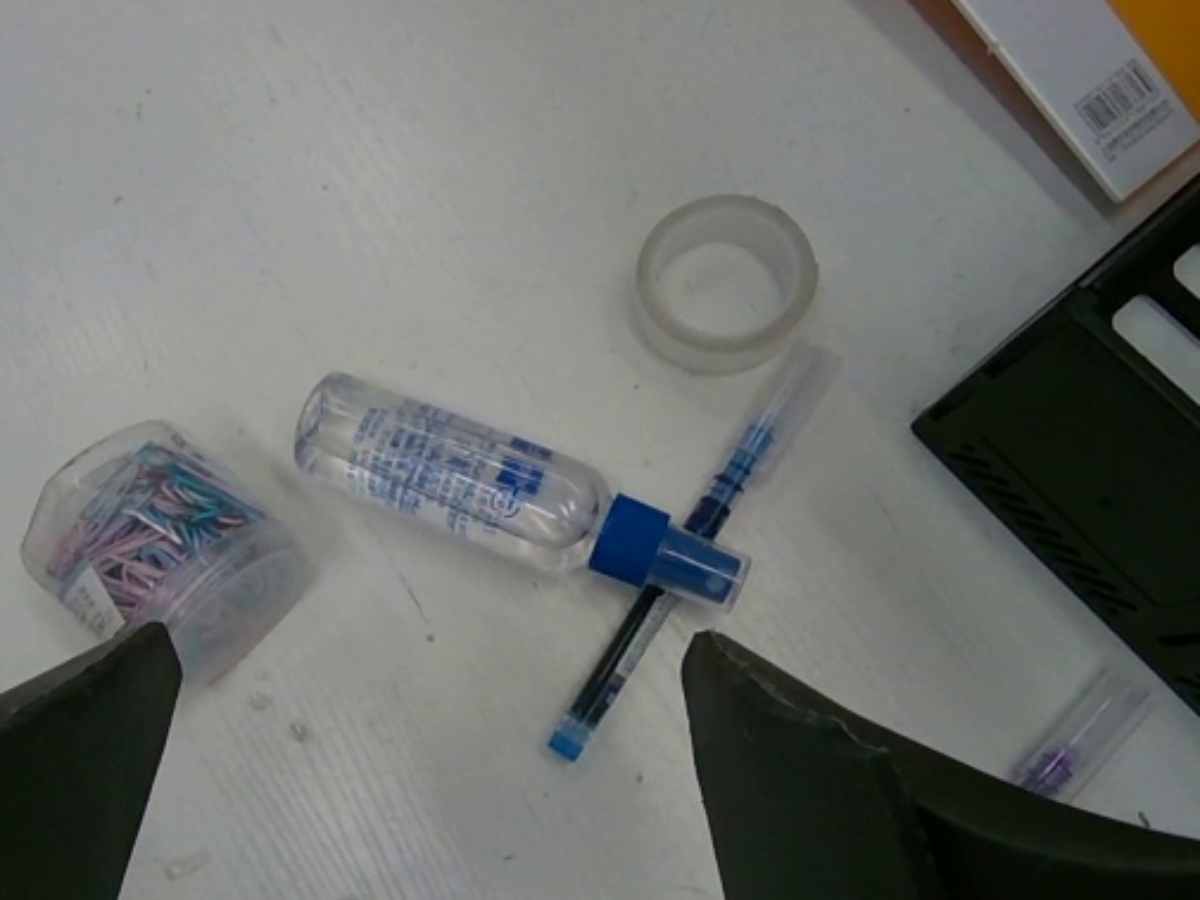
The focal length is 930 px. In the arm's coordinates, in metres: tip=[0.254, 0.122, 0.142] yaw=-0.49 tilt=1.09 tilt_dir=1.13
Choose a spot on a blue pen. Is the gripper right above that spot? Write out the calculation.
Blue pen: pixel (785, 404)
Going straight down, the gripper lands at: (484, 693)
Gap right in the image ≈ 0.089 m
Gap up in the image ≈ 0.086 m
Image right, in the arm's axes = (cos(yaw), sin(yaw)) = (cos(-0.49), sin(-0.49)) = (0.882, -0.471)
Image up, in the arm's axes = (-sin(yaw), cos(yaw)) = (0.471, 0.882)
Move = gap right × image right + gap up × image up = 0.089 × (0.882, -0.471) + 0.086 × (0.471, 0.882) = (0.119, 0.034) m
Goal = tip + move = (0.254, 0.122) + (0.119, 0.034) = (0.373, 0.156) m
Length of the move = √(0.119² + 0.034²) = 0.124 m
Lined up (within 0.02 m)? 0.124 ≥ 0.02, so no
